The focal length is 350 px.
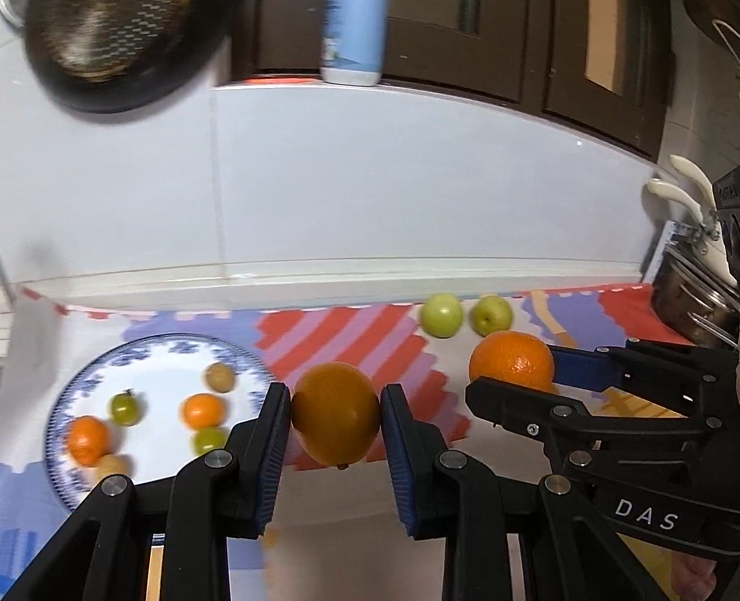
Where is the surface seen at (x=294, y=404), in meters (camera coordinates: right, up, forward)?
(-0.026, -0.037, 0.121)

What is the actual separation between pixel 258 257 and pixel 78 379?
0.23 meters

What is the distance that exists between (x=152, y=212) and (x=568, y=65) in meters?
0.57

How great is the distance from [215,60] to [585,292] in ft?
1.90

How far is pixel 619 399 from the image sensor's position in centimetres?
32.6

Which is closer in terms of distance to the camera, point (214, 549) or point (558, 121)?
point (214, 549)

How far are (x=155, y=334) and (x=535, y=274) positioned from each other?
1.584ft

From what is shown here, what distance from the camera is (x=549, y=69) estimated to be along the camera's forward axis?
0.37 meters

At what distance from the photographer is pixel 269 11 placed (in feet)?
0.88

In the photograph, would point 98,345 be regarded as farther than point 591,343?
No

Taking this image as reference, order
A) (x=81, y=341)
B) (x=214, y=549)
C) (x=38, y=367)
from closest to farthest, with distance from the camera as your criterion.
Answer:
1. (x=214, y=549)
2. (x=38, y=367)
3. (x=81, y=341)

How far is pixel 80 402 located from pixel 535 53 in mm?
657

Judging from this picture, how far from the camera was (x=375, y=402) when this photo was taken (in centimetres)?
12.1

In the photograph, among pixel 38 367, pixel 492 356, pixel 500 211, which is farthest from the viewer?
pixel 500 211

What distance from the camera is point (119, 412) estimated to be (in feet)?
0.73

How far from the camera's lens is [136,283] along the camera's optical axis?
33.1 cm

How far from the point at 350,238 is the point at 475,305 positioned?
0.528 feet

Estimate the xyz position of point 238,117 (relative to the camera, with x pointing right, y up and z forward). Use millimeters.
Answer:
(-115, 168, 274)

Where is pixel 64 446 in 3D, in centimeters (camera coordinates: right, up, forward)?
(-24.4, -12.0, 18.8)

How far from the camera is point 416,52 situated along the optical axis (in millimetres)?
333

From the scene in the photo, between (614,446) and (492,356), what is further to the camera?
(492,356)

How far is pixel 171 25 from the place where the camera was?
17.8 centimetres

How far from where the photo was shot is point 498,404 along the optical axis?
138 mm
